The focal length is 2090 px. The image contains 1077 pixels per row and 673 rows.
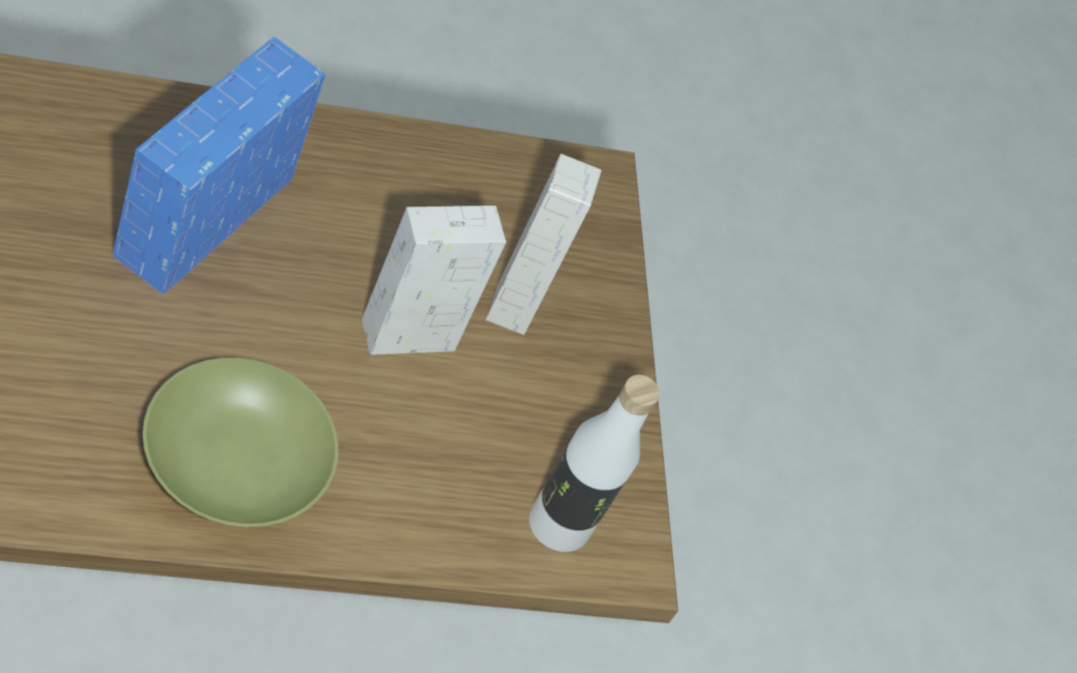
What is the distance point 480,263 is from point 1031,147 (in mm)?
1868

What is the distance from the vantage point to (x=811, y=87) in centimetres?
342.8

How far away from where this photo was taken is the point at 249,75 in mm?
1897

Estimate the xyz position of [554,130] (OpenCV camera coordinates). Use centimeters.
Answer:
(2.4, -31.6, 320.5)

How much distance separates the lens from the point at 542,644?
2697mm

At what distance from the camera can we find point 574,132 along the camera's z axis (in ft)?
10.550

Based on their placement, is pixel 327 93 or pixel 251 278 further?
pixel 327 93

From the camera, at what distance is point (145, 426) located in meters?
1.808

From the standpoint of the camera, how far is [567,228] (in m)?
1.895

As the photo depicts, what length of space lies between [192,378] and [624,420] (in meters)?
0.397

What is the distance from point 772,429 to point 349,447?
121.8 cm

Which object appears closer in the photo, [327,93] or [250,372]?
[250,372]

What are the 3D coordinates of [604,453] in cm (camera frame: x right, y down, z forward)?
(5.6, 10.0, 178.3)

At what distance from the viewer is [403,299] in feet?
6.213

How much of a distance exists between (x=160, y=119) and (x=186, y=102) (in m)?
0.037

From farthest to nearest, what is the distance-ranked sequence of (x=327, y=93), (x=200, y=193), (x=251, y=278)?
(x=327, y=93) → (x=251, y=278) → (x=200, y=193)

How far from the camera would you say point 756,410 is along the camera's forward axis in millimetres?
3017
